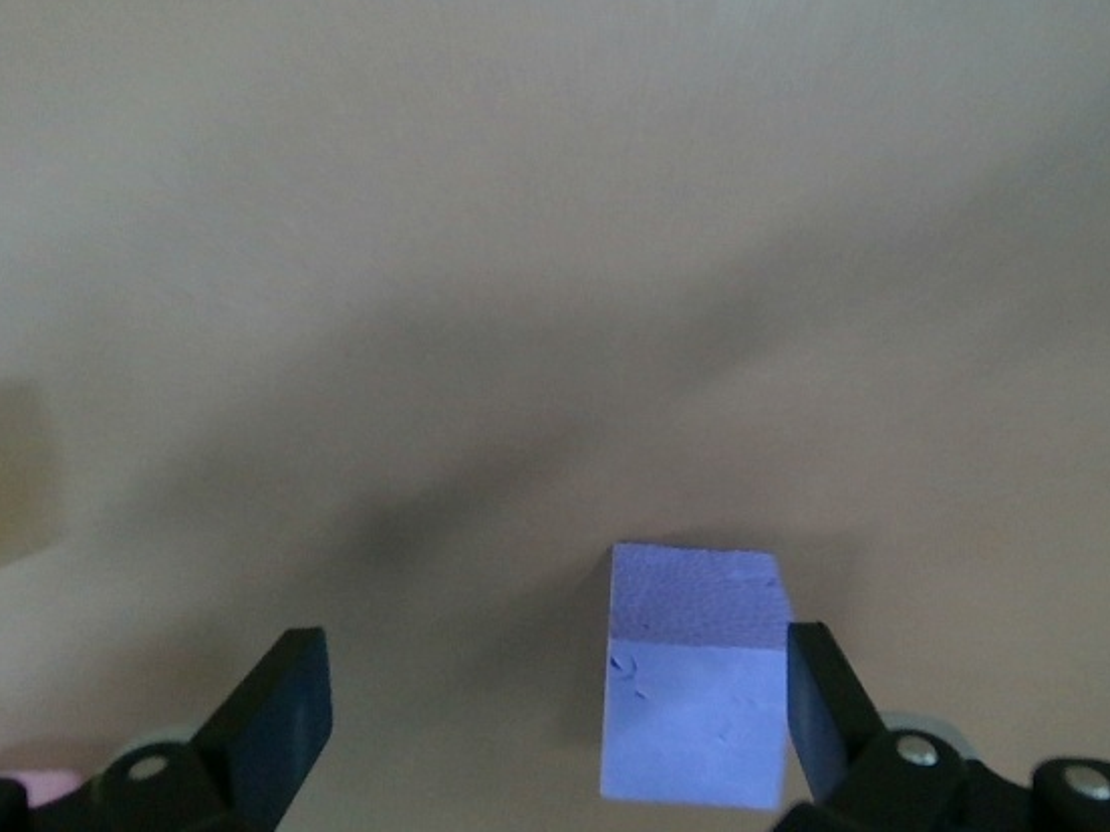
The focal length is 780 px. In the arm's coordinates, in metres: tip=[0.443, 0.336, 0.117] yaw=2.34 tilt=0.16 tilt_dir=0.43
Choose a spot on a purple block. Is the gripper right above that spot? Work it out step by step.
Purple block: at (696, 675)
Going straight down, the gripper lands at: (595, 429)
Offset right in the picture: about 0.033 m
Offset up in the picture: about -0.053 m
Picture right, in the arm's axes = (cos(yaw), sin(yaw)) = (cos(2.34), sin(2.34)) = (-0.696, 0.718)
Picture up, in the arm's axes = (-sin(yaw), cos(yaw)) = (-0.718, -0.696)
Move = offset right * picture right + offset up * picture up = 0.033 * (-0.696, 0.718) + (-0.053) * (-0.718, -0.696) = (0.015, 0.061) m
New position = tip + move = (0.443, 0.336) + (0.015, 0.061) = (0.458, 0.397) m
Distance to move = sqrt(0.015^2 + 0.061^2) = 0.063 m
Lined up (within 0.02 m)? 0.063 >= 0.02, so no
